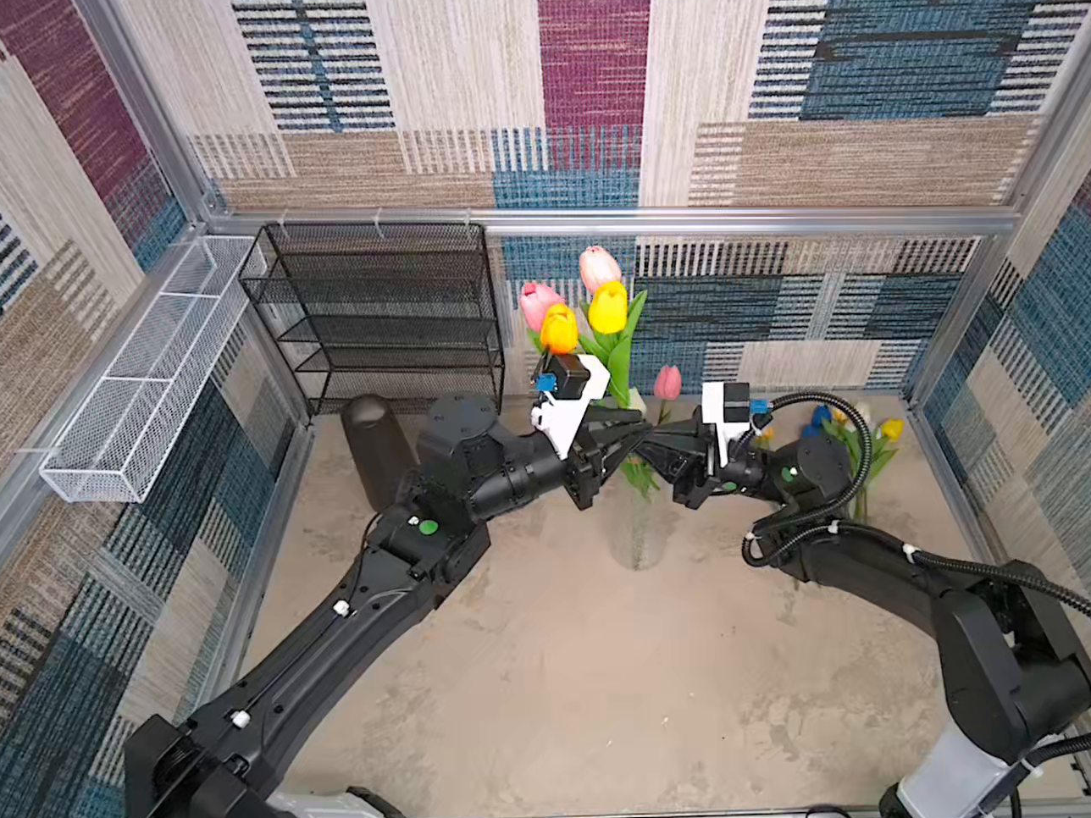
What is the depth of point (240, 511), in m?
1.054
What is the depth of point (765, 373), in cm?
126.3
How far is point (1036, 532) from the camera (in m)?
0.972
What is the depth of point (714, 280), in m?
1.097
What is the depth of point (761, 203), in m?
0.983
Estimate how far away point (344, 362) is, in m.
1.176
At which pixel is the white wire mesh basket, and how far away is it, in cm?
(110, 444), 71.3 cm
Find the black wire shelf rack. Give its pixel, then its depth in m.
(402, 315), 1.130 m
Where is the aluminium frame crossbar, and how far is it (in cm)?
(995, 221), 99.2 cm
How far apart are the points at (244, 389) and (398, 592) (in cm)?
75.0
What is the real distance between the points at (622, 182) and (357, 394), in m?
0.499
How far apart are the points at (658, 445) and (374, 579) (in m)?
0.325
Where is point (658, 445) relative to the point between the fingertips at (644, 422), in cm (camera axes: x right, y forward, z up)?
1.8, 3.5, -2.3
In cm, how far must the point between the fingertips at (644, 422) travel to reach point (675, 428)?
5.3
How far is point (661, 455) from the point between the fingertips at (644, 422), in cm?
8.4
